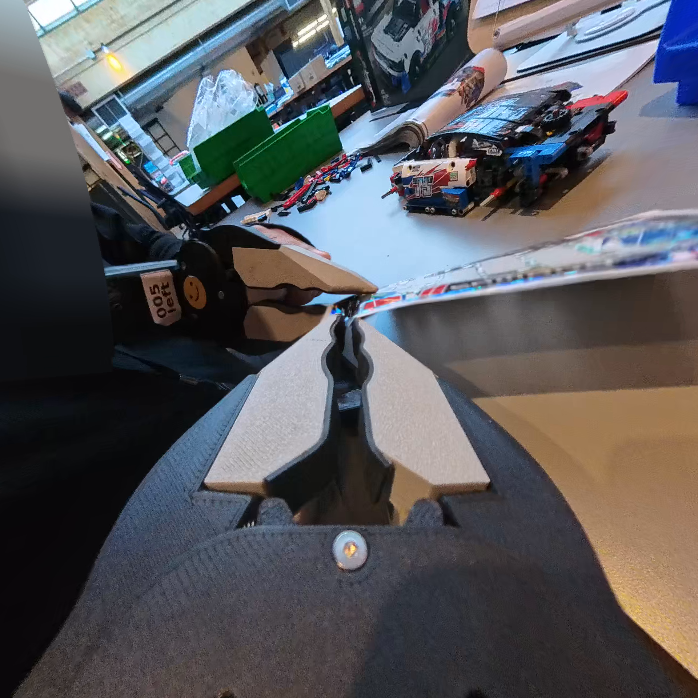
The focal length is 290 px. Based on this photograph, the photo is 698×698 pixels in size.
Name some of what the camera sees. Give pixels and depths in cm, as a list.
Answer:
- partly built lego car (502, 158): 25.5 cm
- holographic sticker sheet (529, 260): 13.7 cm

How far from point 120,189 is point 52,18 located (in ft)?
9.481

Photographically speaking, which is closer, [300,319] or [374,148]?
[300,319]

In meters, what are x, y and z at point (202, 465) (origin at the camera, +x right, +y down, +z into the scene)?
(-0.034, 0.027, 0.068)

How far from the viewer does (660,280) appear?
16.9cm

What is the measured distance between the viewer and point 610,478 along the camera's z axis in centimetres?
12.4

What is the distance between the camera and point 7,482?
150mm

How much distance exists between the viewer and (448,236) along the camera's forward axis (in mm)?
301

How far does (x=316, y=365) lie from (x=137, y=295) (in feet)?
0.521

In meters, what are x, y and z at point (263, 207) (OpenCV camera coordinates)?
(-0.234, -0.386, 0.796)

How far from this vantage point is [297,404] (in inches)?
3.33

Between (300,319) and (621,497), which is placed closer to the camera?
(621,497)

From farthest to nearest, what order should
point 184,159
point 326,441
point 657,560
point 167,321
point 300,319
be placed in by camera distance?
point 184,159, point 167,321, point 300,319, point 657,560, point 326,441

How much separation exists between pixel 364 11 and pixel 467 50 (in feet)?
1.151

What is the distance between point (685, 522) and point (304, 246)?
23.5cm

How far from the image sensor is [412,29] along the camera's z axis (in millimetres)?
673

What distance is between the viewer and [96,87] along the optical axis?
470.7cm

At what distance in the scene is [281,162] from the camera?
0.761 metres
